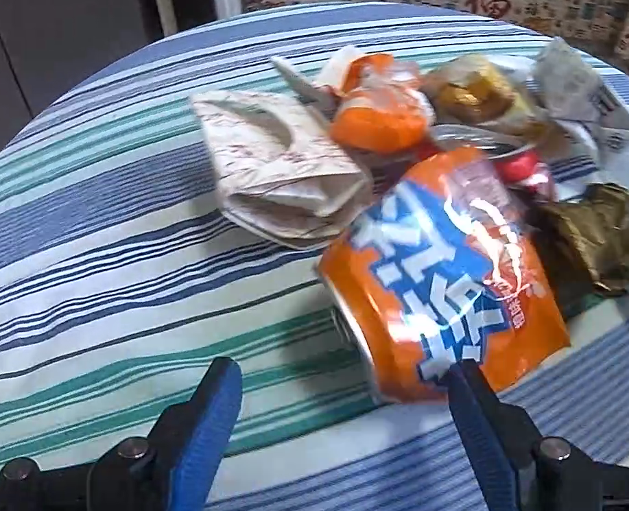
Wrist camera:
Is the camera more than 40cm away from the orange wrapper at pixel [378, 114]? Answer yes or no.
no
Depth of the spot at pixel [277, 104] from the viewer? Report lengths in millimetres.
203mm or so.
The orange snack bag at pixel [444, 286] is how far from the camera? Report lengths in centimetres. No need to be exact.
Roughly 13cm from the viewpoint.
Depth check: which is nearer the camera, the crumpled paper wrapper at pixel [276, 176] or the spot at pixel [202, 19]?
The crumpled paper wrapper at pixel [276, 176] is nearer the lens.
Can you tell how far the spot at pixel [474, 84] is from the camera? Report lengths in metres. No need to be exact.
The camera is 0.20m from the spot at pixel [474, 84].
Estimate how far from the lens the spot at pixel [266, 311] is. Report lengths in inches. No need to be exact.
7in, roughly.
